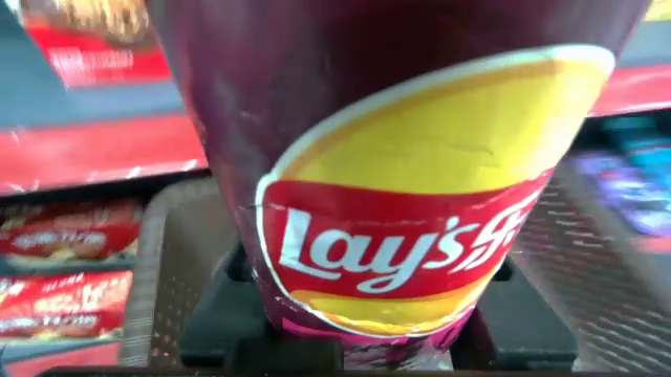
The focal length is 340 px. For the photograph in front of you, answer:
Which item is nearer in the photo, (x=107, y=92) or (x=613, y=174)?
(x=107, y=92)

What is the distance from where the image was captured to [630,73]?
10.97 inches

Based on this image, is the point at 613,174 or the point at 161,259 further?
the point at 613,174

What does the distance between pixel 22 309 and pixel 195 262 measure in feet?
1.13

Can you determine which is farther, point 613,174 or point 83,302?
point 613,174

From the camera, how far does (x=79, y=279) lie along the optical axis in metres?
0.46

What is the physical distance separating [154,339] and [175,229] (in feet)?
0.29

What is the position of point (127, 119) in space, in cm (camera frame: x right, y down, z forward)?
(-12.6, -4.1, 20.8)

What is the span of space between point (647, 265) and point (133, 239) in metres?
0.63

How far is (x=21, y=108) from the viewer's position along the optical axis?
0.692ft

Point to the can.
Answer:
[397, 178]

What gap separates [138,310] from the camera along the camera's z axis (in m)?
0.21

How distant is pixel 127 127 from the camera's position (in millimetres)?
205

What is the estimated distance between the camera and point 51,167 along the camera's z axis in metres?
0.20

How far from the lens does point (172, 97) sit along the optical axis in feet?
0.74

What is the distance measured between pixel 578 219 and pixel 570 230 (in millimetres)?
12

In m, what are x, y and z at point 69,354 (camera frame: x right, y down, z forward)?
(-0.373, 0.238, 0.480)

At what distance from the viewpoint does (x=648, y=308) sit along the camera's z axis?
244mm
